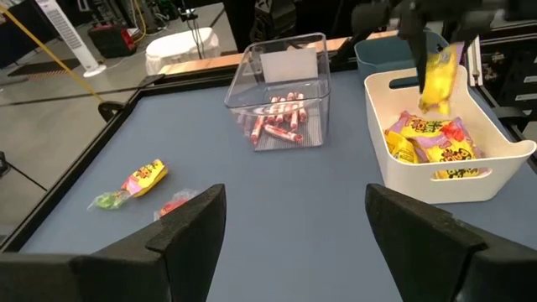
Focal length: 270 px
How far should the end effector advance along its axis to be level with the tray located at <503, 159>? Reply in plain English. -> To be level with the tray located at <503, 159>, the gripper must still advance 14.9 centimetres.
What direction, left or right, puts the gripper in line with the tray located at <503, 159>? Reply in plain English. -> Relative to the gripper, the tray located at <503, 159> is on the right.
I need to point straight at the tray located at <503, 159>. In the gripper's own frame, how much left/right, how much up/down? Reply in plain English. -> Aligning the claw with the tray located at <503, 159> in the gripper's own frame takes 21.7 centimetres to the right and 4.0 centimetres down.
